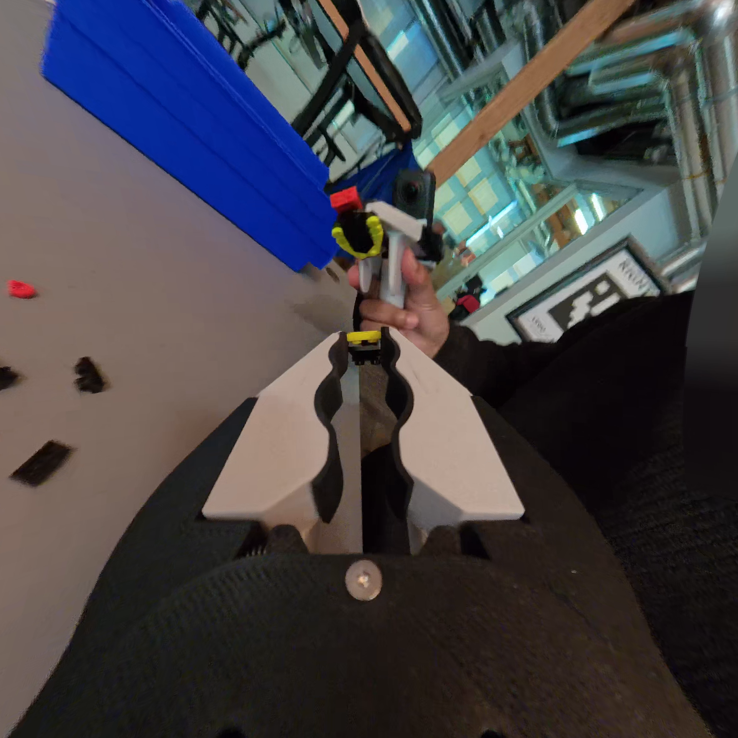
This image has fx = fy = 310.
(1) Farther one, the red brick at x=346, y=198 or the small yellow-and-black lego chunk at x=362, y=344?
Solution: The red brick is further.
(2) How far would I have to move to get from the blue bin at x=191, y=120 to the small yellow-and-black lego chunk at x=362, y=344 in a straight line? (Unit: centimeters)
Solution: roughly 30.7 cm
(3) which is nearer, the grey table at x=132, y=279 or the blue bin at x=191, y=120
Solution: The grey table, it seems.
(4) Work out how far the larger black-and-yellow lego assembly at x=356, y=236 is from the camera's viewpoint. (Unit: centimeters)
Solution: It's 19.9 cm away.
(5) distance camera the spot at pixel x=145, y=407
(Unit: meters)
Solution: Around 0.162 m.
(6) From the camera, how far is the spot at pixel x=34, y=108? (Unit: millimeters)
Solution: Roughly 227 mm.
